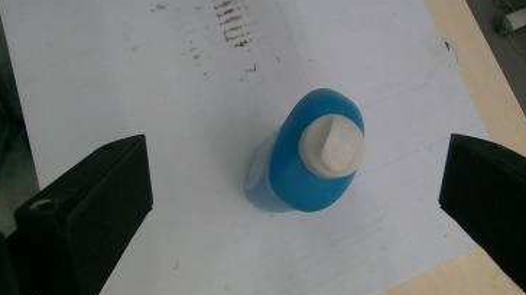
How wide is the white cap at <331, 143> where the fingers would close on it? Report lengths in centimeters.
Around 3.3 centimeters across.

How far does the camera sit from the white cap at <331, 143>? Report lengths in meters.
About 0.153 meters.

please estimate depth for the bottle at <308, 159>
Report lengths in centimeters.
About 16.1 centimeters.

